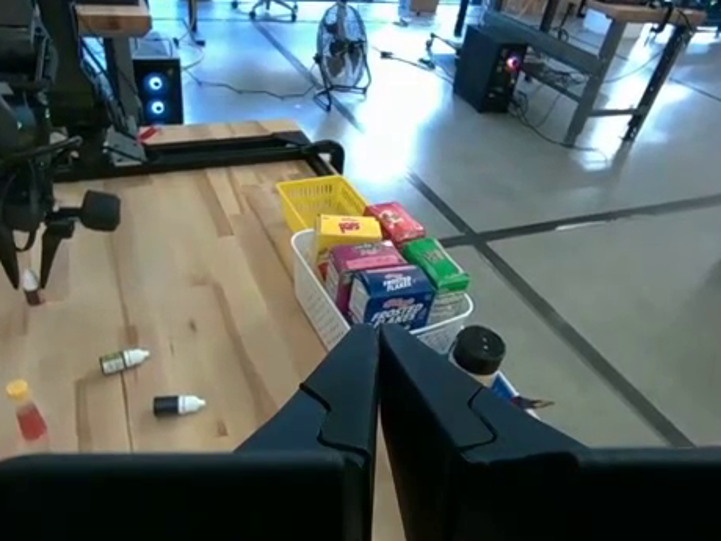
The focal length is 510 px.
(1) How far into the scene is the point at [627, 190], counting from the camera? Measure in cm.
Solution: around 292 cm
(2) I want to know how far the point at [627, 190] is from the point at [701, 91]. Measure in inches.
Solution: around 88 in
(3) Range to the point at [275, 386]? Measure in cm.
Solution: around 54 cm
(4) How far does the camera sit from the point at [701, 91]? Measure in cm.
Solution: around 435 cm
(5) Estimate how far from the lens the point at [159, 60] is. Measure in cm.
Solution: around 225 cm
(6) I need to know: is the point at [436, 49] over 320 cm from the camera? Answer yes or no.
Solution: yes
